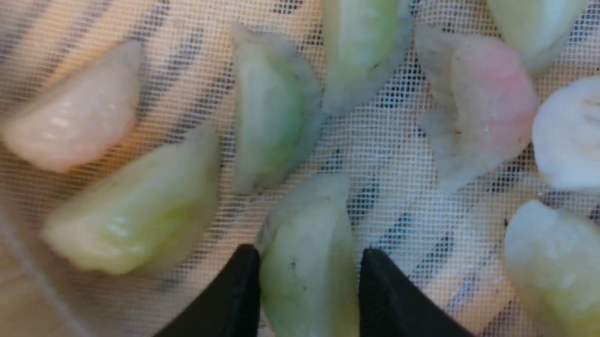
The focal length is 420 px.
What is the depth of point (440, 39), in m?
0.115
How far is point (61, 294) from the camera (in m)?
0.124
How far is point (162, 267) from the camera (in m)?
0.118
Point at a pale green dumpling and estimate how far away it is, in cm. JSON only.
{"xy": [307, 220], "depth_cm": 10.3}
